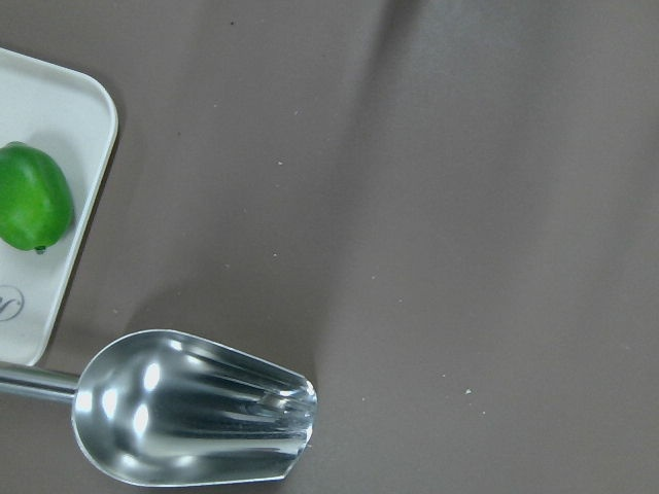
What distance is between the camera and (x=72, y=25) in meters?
0.340

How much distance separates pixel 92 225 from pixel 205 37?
155 mm

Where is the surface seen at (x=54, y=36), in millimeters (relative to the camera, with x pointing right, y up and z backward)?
(-199, 150, -341)

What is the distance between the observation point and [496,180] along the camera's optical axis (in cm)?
32.5

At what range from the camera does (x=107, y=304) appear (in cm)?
33.5

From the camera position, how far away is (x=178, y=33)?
1.105ft

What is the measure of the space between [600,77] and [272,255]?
255 millimetres

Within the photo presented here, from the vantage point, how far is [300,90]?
0.332 meters

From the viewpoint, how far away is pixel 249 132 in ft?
1.093

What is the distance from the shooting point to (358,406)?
32.5cm

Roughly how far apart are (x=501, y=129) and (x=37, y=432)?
38.7 cm

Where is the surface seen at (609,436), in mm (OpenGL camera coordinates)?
(186, -128, -318)

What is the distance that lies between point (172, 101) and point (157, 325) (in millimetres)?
158

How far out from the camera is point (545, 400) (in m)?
0.320

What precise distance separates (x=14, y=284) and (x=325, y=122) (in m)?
0.248

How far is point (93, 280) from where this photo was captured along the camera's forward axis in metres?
0.336

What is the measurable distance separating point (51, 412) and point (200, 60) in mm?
269

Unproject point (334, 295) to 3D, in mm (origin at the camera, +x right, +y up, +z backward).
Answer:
(2, -35, -328)
